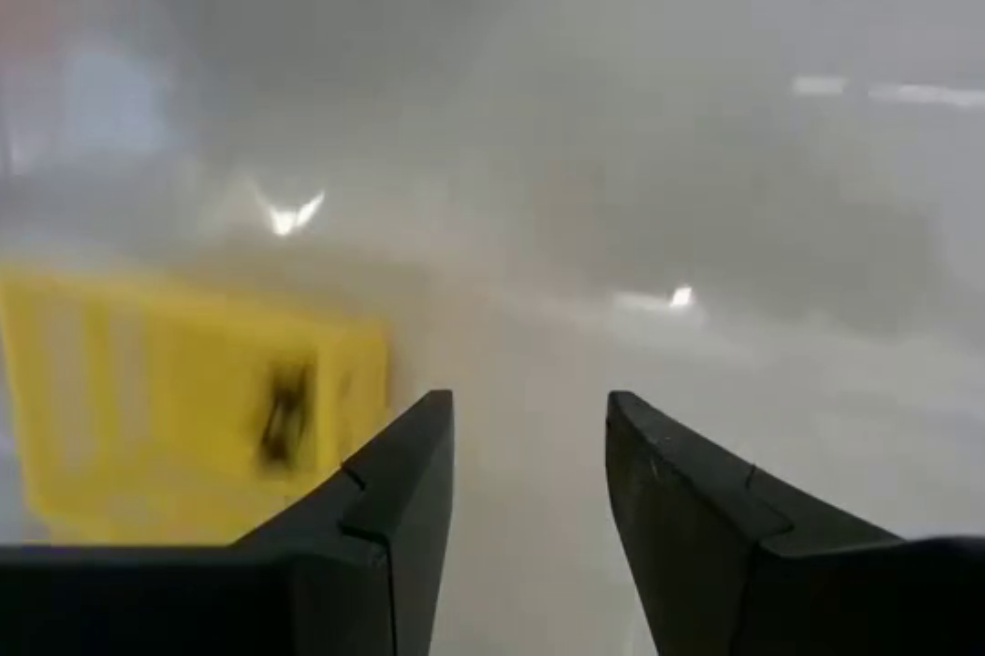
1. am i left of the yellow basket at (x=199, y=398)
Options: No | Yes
No
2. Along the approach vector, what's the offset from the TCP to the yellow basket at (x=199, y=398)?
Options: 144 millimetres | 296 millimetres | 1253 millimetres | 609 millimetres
144 millimetres
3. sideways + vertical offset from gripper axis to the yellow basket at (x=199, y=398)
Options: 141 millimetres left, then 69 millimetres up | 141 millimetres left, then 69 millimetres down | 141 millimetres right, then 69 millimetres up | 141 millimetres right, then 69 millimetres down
141 millimetres left, then 69 millimetres down
